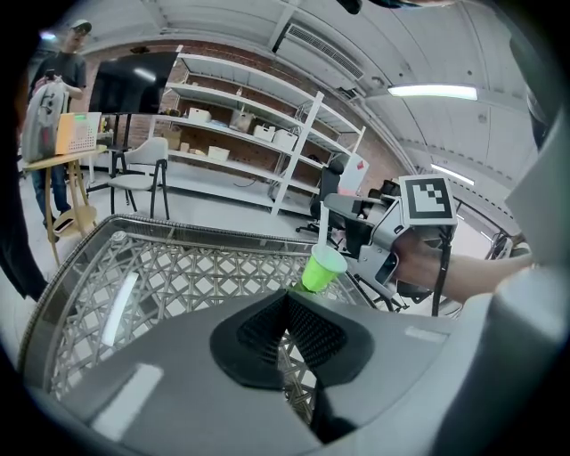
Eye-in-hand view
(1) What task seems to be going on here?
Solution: Someone seems to be using hand-held grippers to handle a cup at a metal basket.
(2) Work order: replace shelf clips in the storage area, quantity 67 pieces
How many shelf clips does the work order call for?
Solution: 67 pieces
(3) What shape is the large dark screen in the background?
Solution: It is roughly rectangular.
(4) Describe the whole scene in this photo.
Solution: A fisheye view shows a gripper with black ridged fingers over a metal basket with a diamond lattice pattern, with a green cup near its far side. A second gripper-like device with a black-and-white marker is at the right, next to someone's forearm. Behind them is a room with white shelves, a dark screen, a chair and a person standing by a small wooden table.
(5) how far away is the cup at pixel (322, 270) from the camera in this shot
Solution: Approximately 0.22 m.
